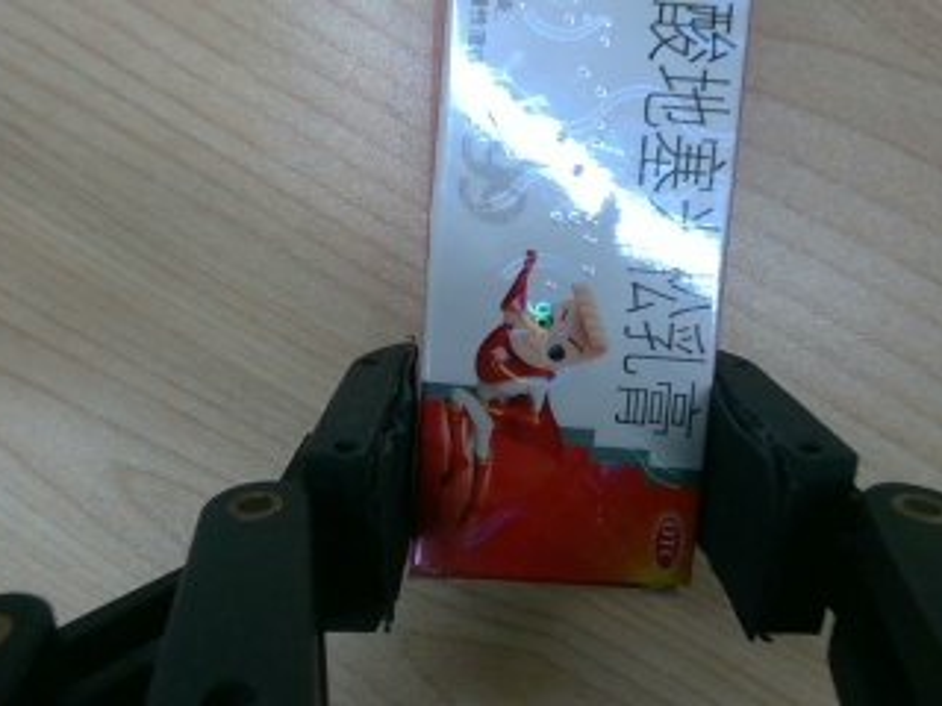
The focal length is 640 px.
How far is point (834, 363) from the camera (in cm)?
10.9
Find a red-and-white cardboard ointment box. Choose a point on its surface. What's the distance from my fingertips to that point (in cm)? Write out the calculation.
Where the fingertips would meet: at (541, 389), depth ≈ 11.2 cm
Red-and-white cardboard ointment box: at (593, 86), depth ≈ 8.0 cm
Forward = object depth - fingertip depth = 8.0 - 11.2 = -3.2 cm
Right of the fingertips ≈ 0.4 cm
Down from the fingertips ≈ -4.0 cm
Straight-line distance = √(forward² + right² + down²) = √((-3.2)² + 0.4² + (-4.0)²) = 5.1 cm
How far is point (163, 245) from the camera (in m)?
0.11
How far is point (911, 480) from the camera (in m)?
0.11
